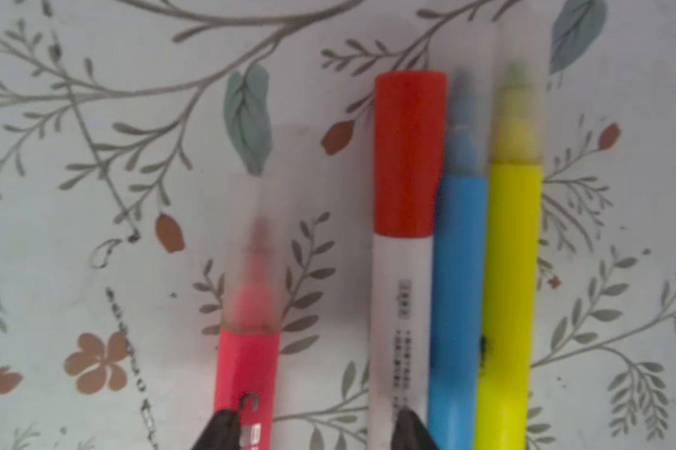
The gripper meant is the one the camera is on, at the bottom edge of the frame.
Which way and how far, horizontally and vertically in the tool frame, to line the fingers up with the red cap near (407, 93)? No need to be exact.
2 cm to the right and 7 cm up.
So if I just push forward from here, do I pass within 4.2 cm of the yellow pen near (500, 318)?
No.
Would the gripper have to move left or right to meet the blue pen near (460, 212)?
Right.
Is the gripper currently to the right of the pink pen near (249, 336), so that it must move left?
Yes.
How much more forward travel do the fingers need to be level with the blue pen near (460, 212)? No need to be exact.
3 cm.
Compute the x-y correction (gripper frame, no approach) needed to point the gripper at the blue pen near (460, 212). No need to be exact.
4 cm to the right and 4 cm up.
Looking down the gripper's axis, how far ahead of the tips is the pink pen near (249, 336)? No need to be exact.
2 cm.
